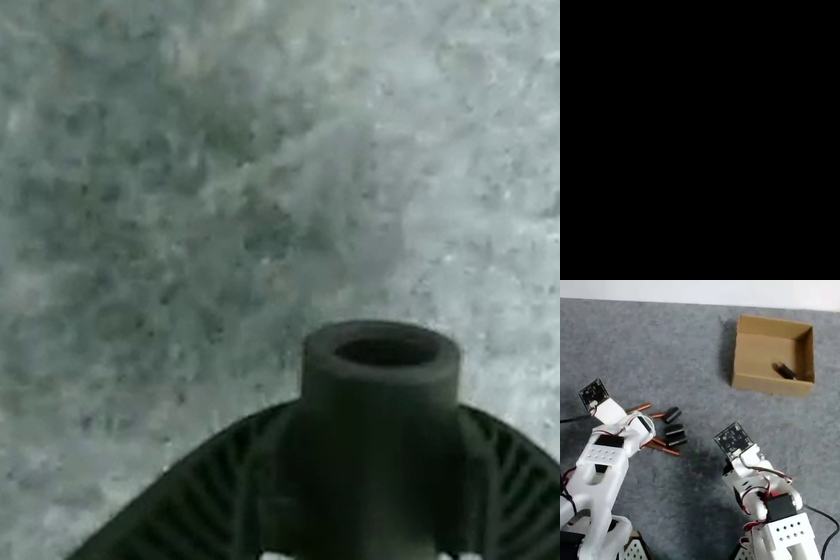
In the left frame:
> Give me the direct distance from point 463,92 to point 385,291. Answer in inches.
1.6 in
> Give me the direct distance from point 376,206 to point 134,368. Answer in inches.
1.9 in
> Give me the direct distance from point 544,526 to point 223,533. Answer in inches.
1.3 in
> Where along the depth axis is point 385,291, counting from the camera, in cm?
16.4 cm
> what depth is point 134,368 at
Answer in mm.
160 mm
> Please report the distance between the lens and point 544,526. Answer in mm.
97 mm
